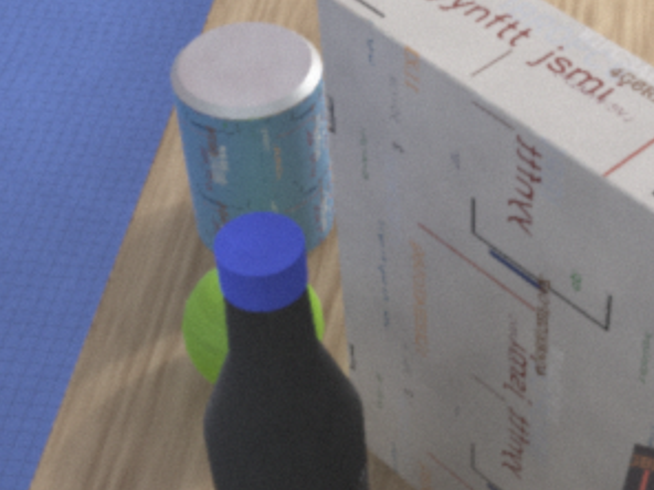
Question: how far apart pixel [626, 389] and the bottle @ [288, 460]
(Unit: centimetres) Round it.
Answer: 12

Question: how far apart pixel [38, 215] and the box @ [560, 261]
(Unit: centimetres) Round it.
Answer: 169

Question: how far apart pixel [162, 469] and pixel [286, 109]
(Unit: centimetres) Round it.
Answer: 18

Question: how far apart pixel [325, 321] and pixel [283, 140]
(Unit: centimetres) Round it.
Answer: 10

